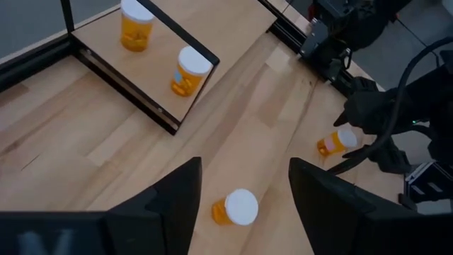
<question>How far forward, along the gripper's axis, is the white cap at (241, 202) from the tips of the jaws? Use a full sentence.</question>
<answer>Depth-wise, along the approach, the white cap at (241, 202) lies in front of the fingers by 15.2 cm.</answer>
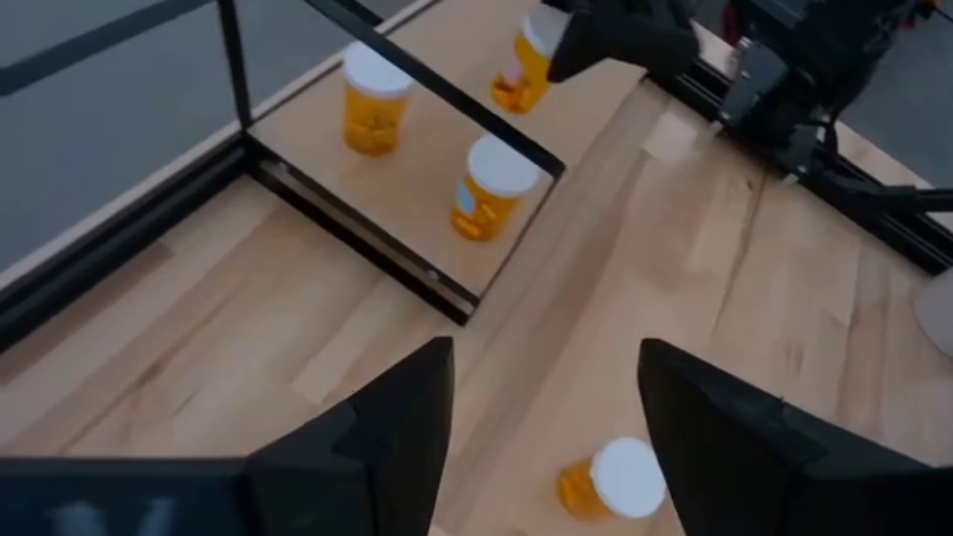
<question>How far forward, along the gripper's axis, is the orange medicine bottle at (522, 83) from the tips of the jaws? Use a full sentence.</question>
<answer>Depth-wise, along the approach, the orange medicine bottle at (522, 83) lies in front of the fingers by 29.1 cm.</answer>
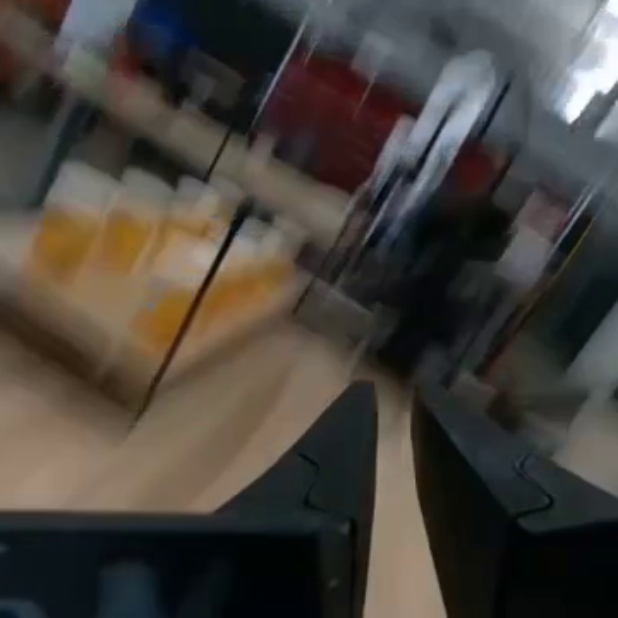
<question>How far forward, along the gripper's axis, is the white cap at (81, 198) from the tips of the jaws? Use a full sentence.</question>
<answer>Depth-wise, along the approach, the white cap at (81, 198) lies in front of the fingers by 32.9 cm.</answer>
